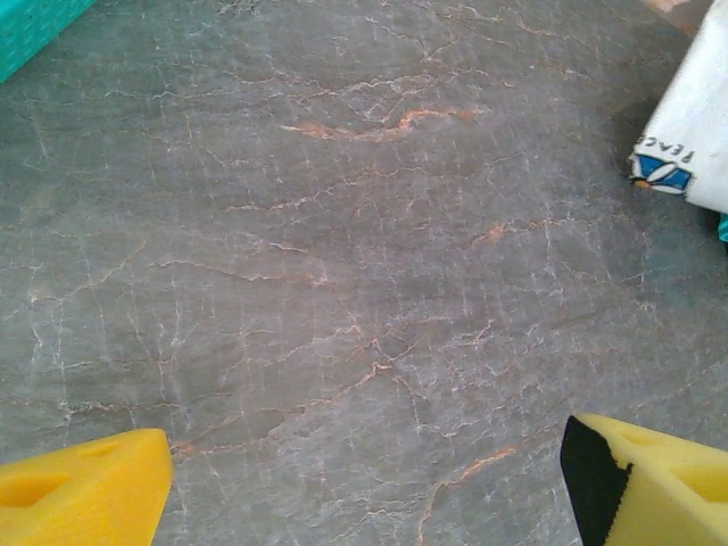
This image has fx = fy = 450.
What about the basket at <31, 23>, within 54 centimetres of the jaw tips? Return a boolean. true
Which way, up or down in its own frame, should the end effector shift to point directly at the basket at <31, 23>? up
